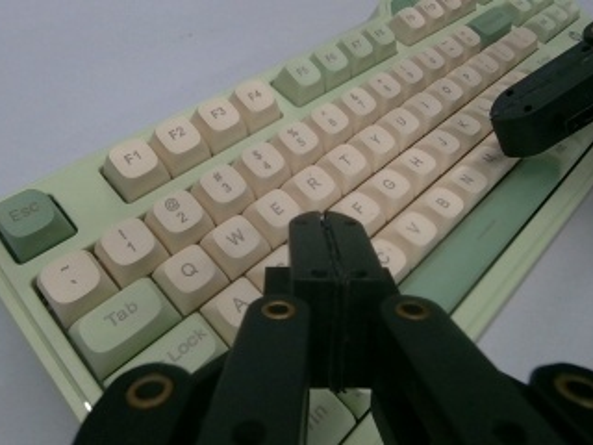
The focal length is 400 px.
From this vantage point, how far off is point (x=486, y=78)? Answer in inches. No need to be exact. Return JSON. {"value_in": 8}
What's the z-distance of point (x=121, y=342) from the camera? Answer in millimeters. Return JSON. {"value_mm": 109}
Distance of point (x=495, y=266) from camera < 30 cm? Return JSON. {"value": true}
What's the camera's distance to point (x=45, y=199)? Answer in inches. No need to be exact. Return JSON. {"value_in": 5}
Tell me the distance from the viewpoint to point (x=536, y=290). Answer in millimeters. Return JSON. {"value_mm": 174}
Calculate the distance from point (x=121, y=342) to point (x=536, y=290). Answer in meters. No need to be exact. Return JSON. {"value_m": 0.16}
